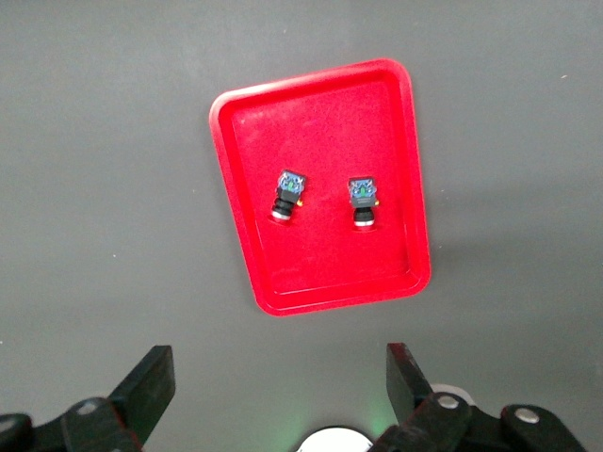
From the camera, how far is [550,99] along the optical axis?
1.591 feet

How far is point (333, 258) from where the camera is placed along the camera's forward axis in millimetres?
564

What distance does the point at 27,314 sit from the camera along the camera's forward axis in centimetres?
60.9

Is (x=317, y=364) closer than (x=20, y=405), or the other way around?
(x=317, y=364)

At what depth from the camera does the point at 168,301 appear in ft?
1.95

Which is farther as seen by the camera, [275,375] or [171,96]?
[275,375]

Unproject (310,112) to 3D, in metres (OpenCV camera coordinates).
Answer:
(0.008, -0.161, 0.500)

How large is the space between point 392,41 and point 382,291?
13.79 inches

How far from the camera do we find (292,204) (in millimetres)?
525

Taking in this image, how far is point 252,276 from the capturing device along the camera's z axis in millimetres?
553

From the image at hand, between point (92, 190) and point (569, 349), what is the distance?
0.80 meters

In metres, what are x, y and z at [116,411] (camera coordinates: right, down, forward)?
(-0.058, 0.055, 0.111)

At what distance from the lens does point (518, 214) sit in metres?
0.53

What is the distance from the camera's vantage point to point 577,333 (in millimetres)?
587

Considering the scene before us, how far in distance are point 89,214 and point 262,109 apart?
30.9cm

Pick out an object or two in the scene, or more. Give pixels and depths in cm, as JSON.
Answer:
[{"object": "red tray", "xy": [246, 235], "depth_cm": 53.1}]

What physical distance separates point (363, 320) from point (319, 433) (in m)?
0.24

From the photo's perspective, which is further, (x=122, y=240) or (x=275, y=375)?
(x=275, y=375)
